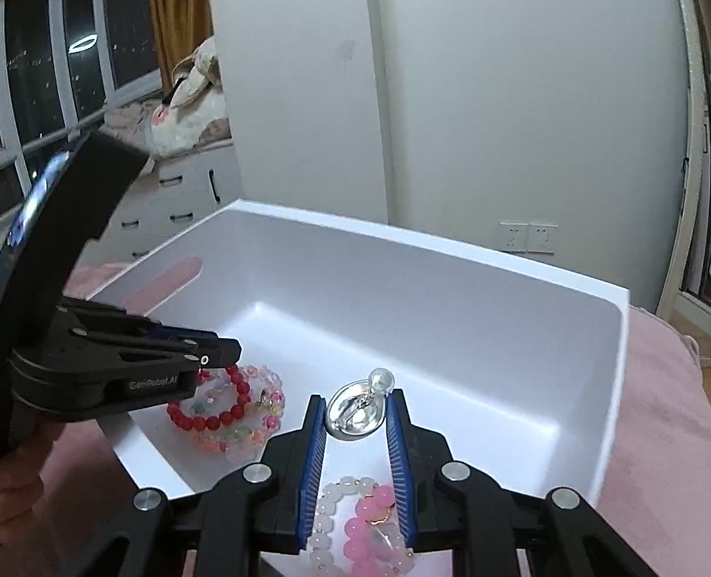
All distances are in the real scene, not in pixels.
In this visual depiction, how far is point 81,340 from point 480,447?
0.691 feet

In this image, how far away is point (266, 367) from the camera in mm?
261

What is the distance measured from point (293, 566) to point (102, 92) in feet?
9.117

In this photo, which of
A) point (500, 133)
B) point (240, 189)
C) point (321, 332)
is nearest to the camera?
point (321, 332)

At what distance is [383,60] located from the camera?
2.436 ft

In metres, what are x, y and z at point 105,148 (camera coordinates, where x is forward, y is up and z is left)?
(0.096, 0.050, 0.086)

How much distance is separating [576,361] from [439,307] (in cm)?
8.3

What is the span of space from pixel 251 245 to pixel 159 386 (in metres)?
0.181

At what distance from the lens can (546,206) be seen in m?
0.888

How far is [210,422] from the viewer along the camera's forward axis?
22.1 centimetres

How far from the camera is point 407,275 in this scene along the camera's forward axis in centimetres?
20.5

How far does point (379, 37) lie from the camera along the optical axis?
2.302ft

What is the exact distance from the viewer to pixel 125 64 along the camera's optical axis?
1.609m

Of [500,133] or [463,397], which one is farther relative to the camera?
[500,133]

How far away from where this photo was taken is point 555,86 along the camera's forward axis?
702 mm

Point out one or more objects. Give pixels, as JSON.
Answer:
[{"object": "clear round glass ornament", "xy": [354, 414]}]

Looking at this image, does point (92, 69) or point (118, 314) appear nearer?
point (118, 314)

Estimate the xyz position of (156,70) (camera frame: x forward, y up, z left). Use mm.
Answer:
(1589, 1283, 1146)
